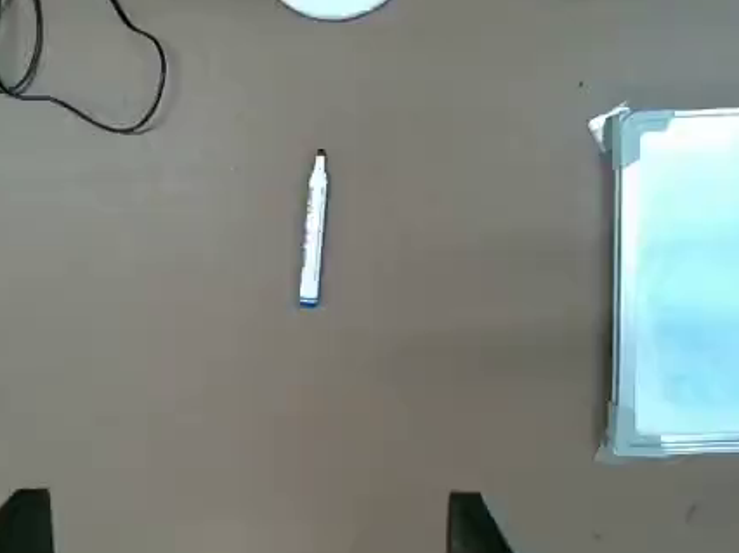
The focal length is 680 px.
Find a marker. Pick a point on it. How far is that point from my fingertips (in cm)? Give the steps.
Where the fingertips would meet: at (253, 501), depth: about 15.6 cm
Marker: at (311, 233), depth: about 58.1 cm
Forward = object depth - fingertip depth = 58.1 - 15.6 = 42.5 cm
Right of the fingertips: about 2.7 cm
Down from the fingertips: about -9.4 cm
Total distance = sqrt(forward^2 + right^2 + down^2) = sqrt(42.5^2 + 2.7^2 + (-9.4)^2) = 43.6 cm
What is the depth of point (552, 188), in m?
0.57
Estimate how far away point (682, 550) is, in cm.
60.3
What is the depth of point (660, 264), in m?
0.57
